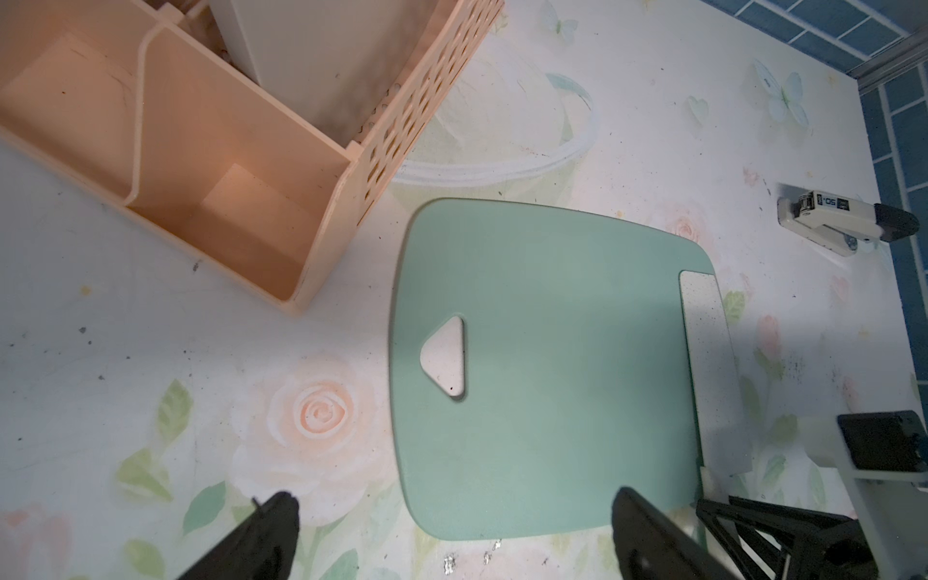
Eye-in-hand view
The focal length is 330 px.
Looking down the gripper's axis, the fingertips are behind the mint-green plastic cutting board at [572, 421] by one hundred thirty-two millimetres.
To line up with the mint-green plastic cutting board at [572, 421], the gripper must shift right.
